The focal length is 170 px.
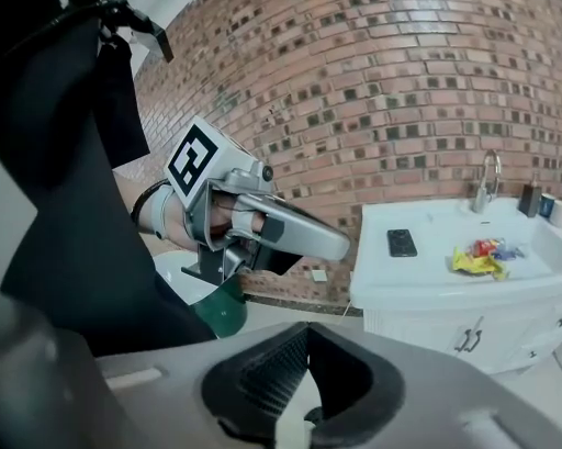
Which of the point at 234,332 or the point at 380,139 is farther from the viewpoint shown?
the point at 234,332

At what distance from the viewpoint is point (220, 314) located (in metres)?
1.091

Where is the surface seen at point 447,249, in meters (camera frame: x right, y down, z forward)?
(0.508, 0.069, 0.355)

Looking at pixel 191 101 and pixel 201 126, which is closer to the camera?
pixel 201 126

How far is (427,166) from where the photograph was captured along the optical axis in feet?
1.621

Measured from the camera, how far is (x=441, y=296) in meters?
0.208

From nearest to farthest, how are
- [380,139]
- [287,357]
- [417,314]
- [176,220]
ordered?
[287,357] → [176,220] → [417,314] → [380,139]

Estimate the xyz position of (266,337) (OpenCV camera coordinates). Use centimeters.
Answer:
(-1.0, 6.3, 8.2)

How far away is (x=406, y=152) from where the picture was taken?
51.9cm

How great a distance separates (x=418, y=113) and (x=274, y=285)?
1.374m

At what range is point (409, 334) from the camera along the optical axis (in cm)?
33.3

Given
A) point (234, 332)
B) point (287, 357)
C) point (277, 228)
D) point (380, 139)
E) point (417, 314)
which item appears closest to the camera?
point (287, 357)

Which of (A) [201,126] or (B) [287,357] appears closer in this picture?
(B) [287,357]

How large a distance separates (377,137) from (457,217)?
45.2cm

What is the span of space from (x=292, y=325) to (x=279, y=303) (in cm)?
139.5

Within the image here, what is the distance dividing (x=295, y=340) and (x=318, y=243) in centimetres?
7.4

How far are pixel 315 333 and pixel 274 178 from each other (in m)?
0.833

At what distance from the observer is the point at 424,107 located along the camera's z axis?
414 millimetres

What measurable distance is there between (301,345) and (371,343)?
4.6 centimetres

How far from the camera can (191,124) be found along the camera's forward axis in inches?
5.46

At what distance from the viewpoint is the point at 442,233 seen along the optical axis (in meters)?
0.419

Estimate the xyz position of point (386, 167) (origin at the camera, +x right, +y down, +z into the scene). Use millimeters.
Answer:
(426, -246, 584)

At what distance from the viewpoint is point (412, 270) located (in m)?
0.332
